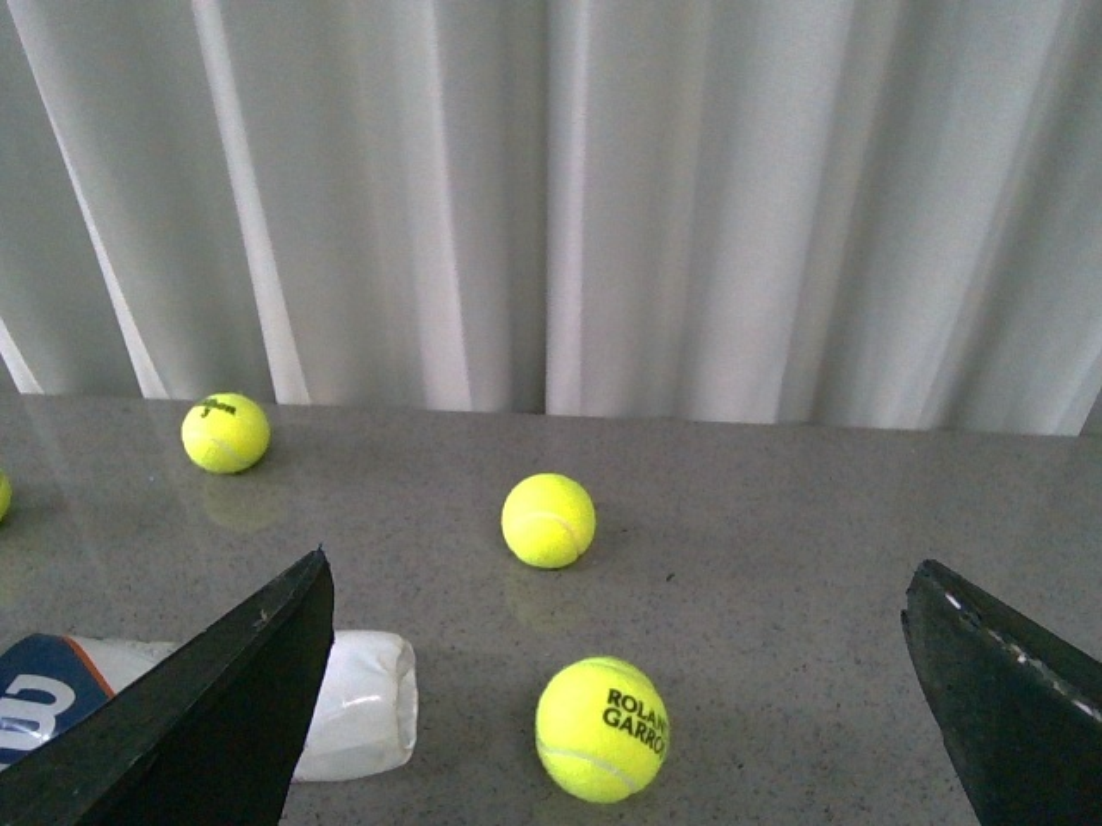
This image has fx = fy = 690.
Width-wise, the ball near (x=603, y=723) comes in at 6.6cm.
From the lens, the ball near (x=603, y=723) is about 32.6cm away.
